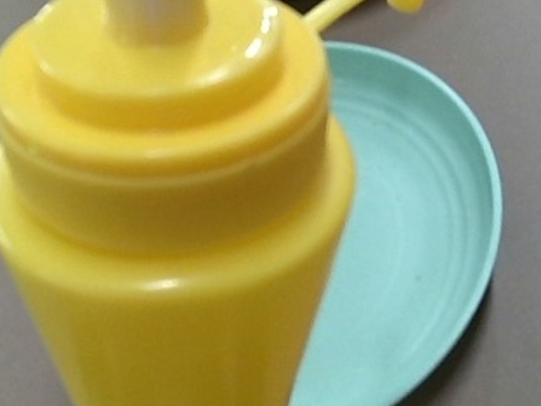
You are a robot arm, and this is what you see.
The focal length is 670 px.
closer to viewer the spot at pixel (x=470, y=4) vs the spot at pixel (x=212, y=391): the spot at pixel (x=212, y=391)
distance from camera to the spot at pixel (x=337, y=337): 26.4 cm
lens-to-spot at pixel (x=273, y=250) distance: 6.1 cm
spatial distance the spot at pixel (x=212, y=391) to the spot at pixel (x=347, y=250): 21.8 cm
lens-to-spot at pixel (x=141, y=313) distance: 6.0 cm
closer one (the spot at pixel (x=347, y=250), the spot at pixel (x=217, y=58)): the spot at pixel (x=217, y=58)
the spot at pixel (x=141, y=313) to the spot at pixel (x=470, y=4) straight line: 32.8 cm
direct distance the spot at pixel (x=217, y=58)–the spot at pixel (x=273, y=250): 1.8 cm
